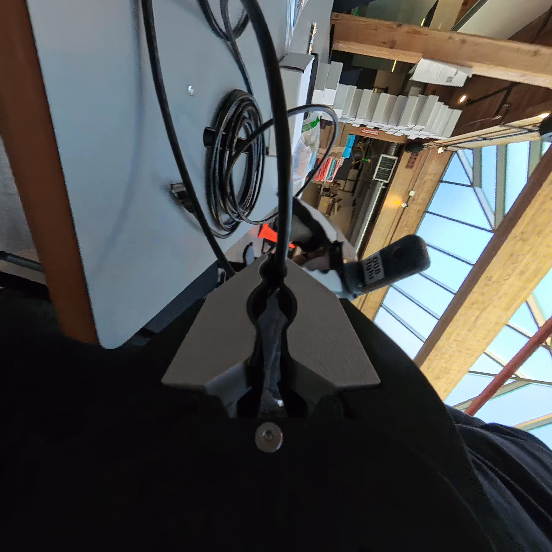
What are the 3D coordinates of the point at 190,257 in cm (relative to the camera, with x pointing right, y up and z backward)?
(-10.3, 2.3, -28.0)

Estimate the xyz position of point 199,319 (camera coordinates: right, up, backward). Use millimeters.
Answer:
(-28, -16, -86)

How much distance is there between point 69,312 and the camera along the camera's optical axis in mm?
159

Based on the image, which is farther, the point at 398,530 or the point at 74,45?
the point at 74,45

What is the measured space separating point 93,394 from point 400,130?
82.22 inches

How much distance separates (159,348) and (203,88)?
0.811 feet

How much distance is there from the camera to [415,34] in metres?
1.91

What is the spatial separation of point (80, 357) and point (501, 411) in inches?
282.67

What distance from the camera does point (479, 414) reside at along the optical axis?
498.9 cm

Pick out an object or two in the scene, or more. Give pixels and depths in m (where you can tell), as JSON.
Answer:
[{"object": "small dark connector", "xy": [180, 193]}, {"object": "black cable", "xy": [281, 149]}, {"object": "glazed roof", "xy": [448, 239]}, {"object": "white tabletop", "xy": [104, 149], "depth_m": 0.136}]

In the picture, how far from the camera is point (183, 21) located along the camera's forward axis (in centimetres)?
17.0

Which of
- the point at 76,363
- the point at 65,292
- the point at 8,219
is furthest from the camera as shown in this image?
the point at 8,219

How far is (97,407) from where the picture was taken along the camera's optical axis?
220 millimetres

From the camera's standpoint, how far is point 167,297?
0.825 ft

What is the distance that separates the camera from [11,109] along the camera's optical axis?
10.6 centimetres

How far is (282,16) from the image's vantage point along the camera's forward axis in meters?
0.38

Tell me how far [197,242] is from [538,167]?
11.249 ft

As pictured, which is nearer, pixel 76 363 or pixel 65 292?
pixel 65 292
